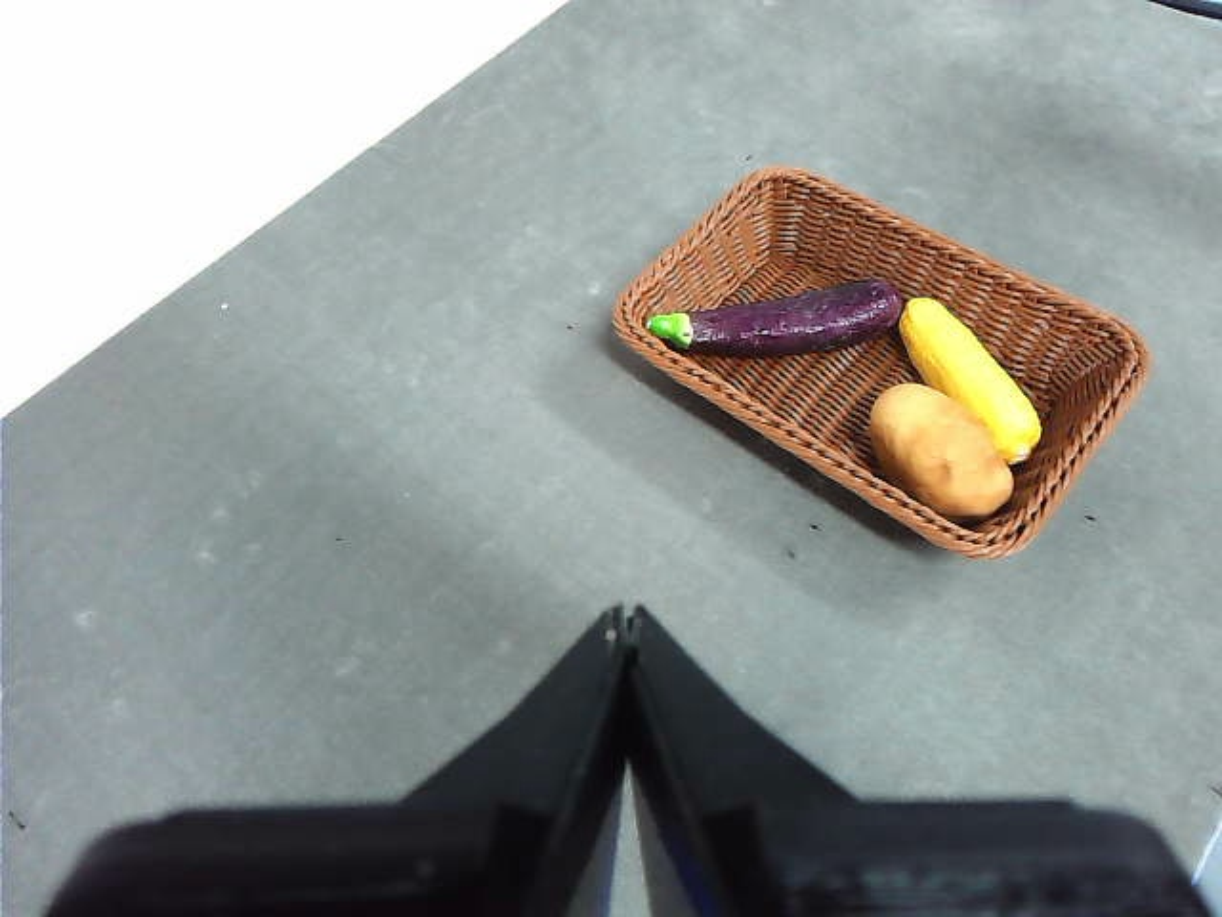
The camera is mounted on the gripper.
Input: I'd like to know the width of the purple eggplant @ 850,314. Answer in cm. Return JSON.
Output: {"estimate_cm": 3.7}
Input: Is the purple eggplant @ 850,314 or the potato @ 936,449 the nearer one? Return JSON.
Output: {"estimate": "potato"}
Input: Determine the physical width of the potato @ 936,449. Answer in cm. Return JSON.
Output: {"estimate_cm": 6.0}
Input: how long is the purple eggplant @ 850,314 actually, not in the image
Answer in cm. Return JSON.
Output: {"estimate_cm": 16.0}
Input: What does the bumpy yellow vegetable @ 951,362 measure across? Answer in cm. Return JSON.
Output: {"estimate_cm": 3.8}
Input: What's the depth of the bumpy yellow vegetable @ 951,362 in this frame? Answer in cm. Return JSON.
Output: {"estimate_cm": 55.2}
Input: Can u tell how long the potato @ 936,449 is
Answer in cm. Return JSON.
Output: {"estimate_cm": 9.2}
